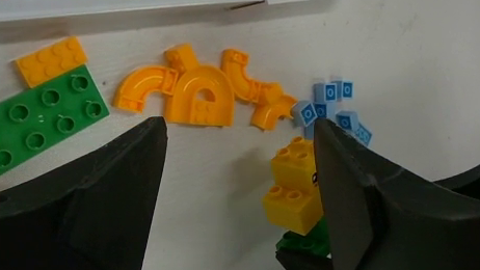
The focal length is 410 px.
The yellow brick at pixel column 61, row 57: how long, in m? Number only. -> 0.031
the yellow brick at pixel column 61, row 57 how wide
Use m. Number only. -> 0.015
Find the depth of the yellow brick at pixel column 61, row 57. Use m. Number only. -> 0.211
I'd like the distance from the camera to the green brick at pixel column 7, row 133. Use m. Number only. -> 0.194
